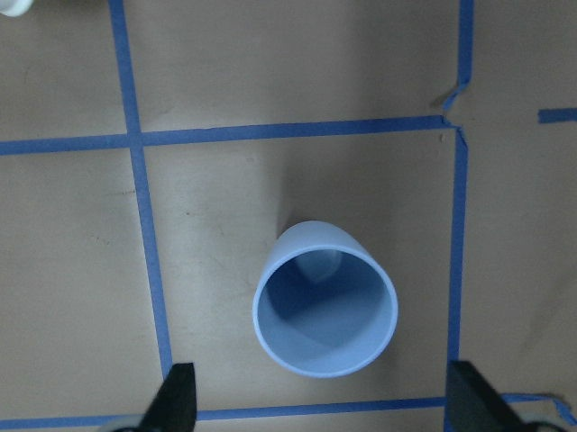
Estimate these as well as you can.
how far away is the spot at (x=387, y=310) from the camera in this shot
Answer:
It's about 0.240 m away.
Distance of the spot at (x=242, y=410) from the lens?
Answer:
Looks like 0.361 m.
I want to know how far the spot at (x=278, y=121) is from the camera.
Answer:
It's roughly 0.302 m from the lens.
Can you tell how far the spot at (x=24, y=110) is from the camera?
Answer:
0.297 m.
